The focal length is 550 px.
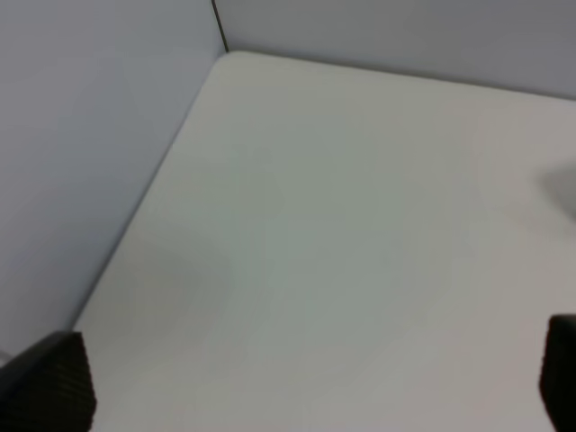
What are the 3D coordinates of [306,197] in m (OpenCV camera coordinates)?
(0.017, -0.014, 0.489)

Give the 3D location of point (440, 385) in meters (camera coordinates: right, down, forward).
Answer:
(0.109, 0.123, 0.394)

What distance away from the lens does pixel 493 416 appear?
38.1 cm

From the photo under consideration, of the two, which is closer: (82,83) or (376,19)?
(82,83)

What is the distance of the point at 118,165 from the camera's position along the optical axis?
1.566 ft

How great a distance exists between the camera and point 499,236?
45.7 cm

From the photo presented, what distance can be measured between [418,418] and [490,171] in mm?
229

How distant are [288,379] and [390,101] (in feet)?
0.957

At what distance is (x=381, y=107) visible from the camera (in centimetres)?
54.2

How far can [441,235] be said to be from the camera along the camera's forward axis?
460 mm

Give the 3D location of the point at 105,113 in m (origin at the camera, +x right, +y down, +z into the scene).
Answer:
(-0.146, -0.080, 0.444)

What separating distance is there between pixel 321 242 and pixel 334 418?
142mm

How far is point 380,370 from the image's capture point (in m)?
0.403

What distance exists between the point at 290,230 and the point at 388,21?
0.223m

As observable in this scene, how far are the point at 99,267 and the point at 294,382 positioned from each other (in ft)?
0.657

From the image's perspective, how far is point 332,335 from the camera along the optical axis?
1.375 feet

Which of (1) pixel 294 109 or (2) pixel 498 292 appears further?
(1) pixel 294 109

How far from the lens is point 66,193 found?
42.0 cm

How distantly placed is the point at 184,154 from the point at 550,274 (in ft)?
1.102

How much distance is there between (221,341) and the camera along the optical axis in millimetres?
421
